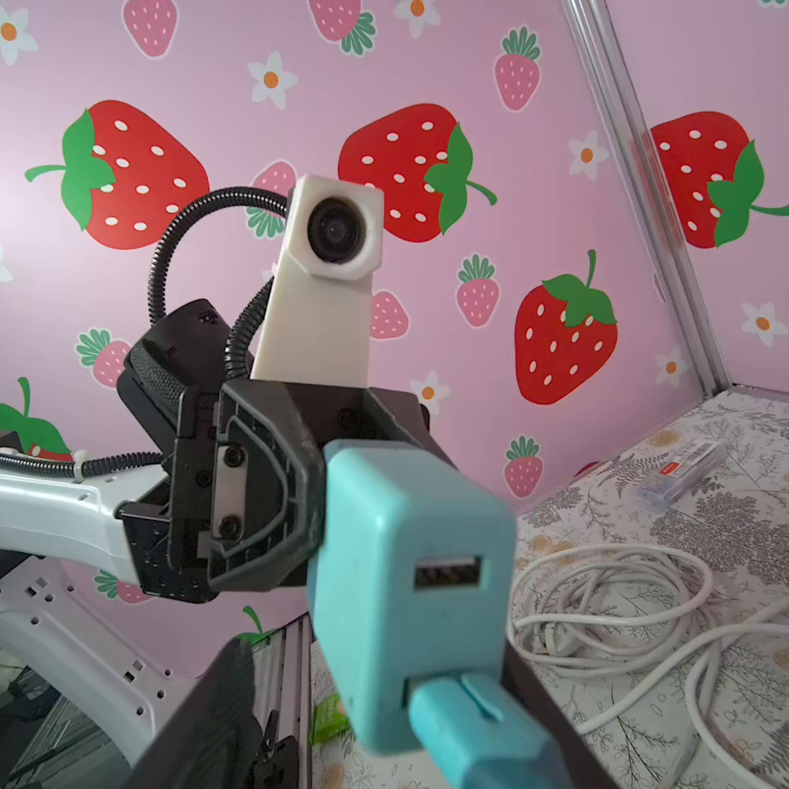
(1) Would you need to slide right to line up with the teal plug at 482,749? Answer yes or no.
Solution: yes
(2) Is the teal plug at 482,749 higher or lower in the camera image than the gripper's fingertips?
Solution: lower
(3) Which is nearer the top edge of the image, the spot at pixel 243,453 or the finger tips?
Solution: the spot at pixel 243,453
